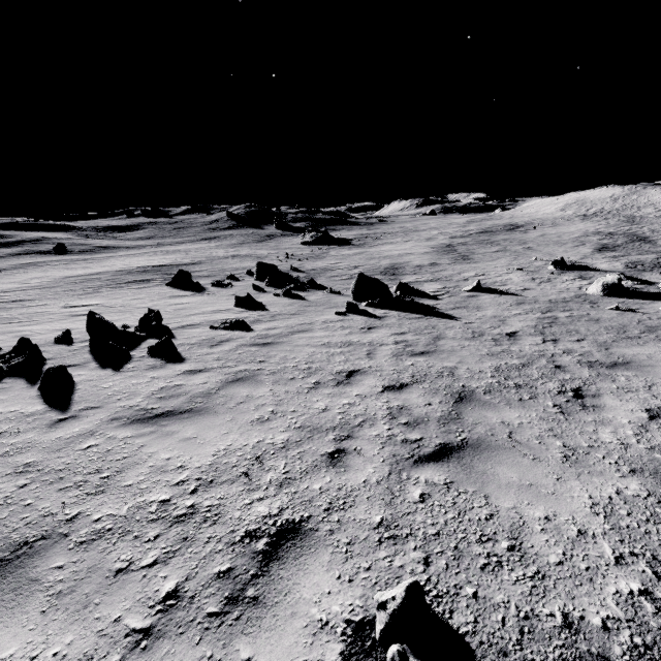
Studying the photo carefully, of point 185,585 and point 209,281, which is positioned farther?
point 209,281

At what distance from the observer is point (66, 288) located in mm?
23000

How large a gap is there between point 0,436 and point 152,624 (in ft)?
13.2

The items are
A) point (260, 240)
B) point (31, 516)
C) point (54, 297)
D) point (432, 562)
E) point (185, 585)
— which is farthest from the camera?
point (260, 240)

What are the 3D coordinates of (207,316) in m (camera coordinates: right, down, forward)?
(-4.85, -0.55, 12.99)

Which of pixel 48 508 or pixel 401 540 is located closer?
pixel 401 540

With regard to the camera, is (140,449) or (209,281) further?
(209,281)

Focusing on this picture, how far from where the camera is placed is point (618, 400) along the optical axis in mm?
5684

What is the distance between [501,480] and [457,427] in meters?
1.15

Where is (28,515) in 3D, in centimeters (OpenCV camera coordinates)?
(-284, 174, 311)

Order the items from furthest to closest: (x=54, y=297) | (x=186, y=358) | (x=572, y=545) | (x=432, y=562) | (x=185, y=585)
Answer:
(x=54, y=297) > (x=186, y=358) > (x=572, y=545) > (x=432, y=562) > (x=185, y=585)

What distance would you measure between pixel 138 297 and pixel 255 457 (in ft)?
57.8

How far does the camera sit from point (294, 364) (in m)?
7.36

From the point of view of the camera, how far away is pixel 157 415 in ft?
16.6

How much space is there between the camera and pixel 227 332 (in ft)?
34.1

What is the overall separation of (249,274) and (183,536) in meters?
24.8

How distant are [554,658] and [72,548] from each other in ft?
11.9

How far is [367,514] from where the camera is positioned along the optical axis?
3156 mm

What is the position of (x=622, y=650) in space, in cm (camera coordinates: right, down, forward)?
(188, 206, 212)

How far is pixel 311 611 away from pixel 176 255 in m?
47.1

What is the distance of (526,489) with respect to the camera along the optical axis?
141 inches

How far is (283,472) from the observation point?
3.74m

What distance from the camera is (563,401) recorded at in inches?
224
